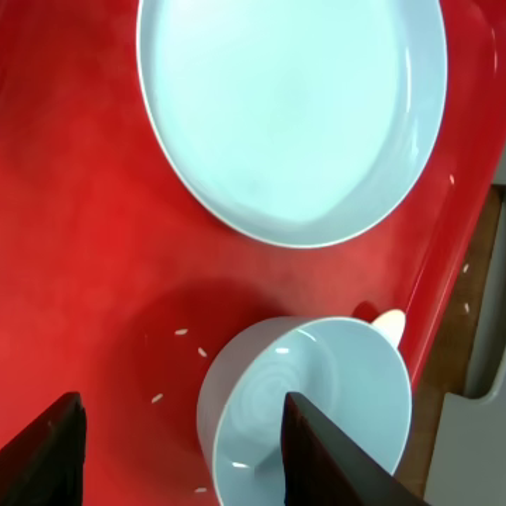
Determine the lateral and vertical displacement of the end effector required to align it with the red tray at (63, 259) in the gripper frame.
Left 2.2 inches, then down 0.9 inches.

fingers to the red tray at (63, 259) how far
About 5.3 inches.

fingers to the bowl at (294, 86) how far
About 8.0 inches.

